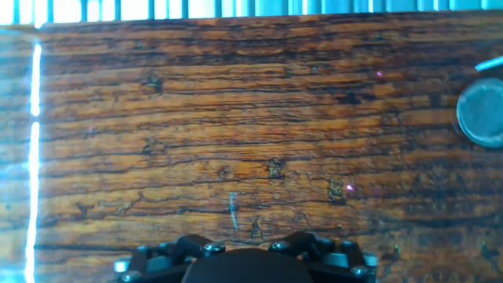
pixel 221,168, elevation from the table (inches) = 0
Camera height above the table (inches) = 17
